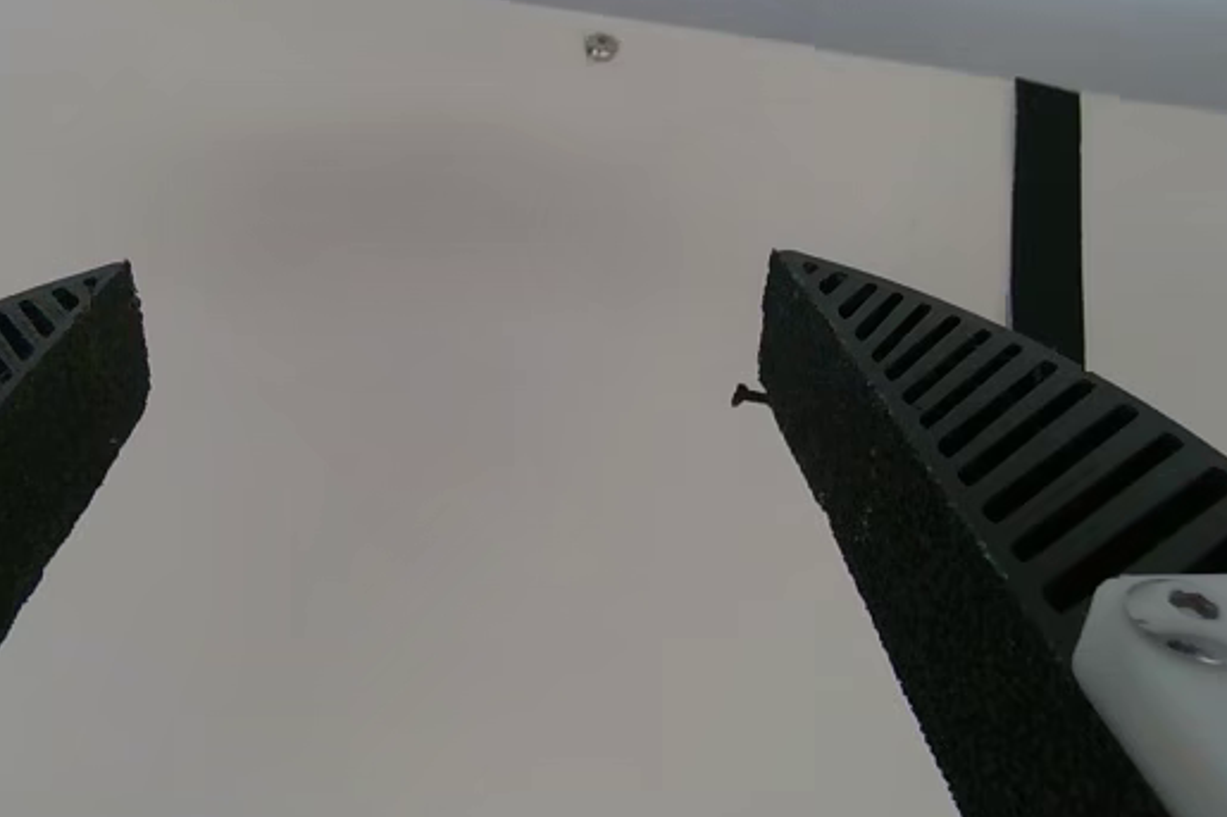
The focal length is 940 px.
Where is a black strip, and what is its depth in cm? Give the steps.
Pixel: (1047, 134)
Edges: (1013, 221), (1080, 221)
Size in pixels = 1080 − 1013 = 67 px
Physical size ≈ 2.5 cm
Depth = focal length × physical size ÷ size in pixels = 940 × 2.5 ÷ 67 = 35.1 cm
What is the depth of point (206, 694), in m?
0.28
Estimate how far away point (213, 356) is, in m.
0.34
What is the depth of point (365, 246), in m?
0.36
